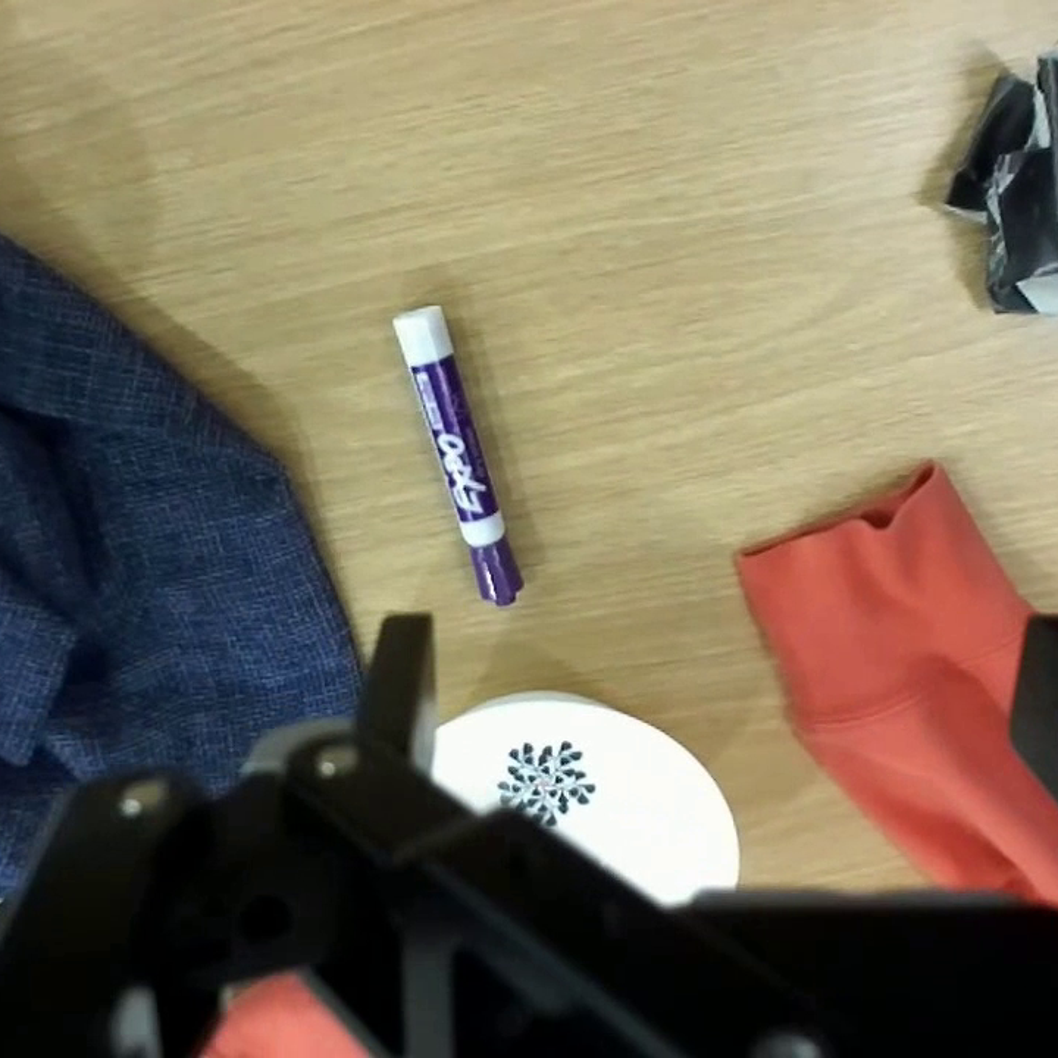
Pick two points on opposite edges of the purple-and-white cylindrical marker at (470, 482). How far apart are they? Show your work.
Physical size ≈ 12.0 cm
Endpoints: (414, 309), (509, 602)
Apparent size = √((509 − 414)² + (602 − 309)²) = 308 px
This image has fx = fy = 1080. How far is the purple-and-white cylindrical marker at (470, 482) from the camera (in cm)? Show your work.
Depth = focal length × physical size ÷ apparent size = 1080 × 12.0 ÷ 308 = 42.1 cm
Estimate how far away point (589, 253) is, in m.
0.396
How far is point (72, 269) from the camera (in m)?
0.401
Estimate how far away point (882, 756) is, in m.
0.434
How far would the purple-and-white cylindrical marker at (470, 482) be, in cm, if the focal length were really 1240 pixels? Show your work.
Depth = focal length × physical size ÷ apparent size = 1240 × 12.0 ÷ 308 = 48.3 cm
